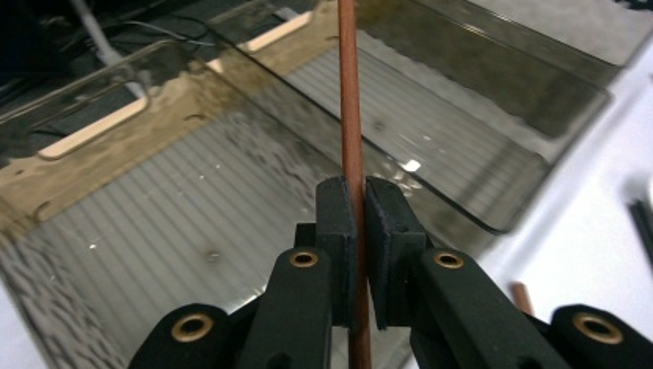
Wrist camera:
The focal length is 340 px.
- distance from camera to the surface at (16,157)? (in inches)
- 9 in.
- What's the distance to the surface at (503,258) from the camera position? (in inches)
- 10 in.
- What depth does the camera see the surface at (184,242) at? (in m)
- 0.24 m.
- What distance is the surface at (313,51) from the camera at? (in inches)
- 14 in.
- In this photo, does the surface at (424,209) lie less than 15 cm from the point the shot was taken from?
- Nope.
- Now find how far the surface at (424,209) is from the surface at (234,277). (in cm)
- 13 cm.
